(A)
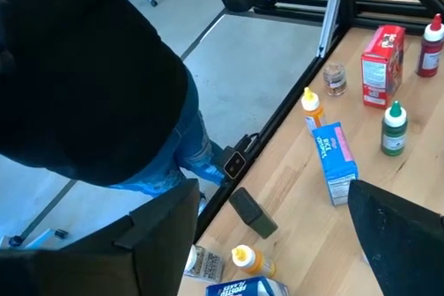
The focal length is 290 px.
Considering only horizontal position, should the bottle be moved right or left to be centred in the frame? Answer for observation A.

left

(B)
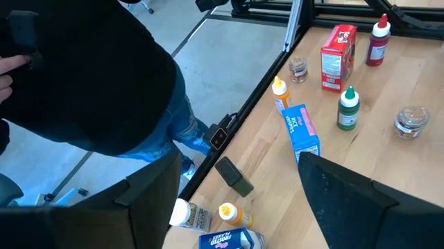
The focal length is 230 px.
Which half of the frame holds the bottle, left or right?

right

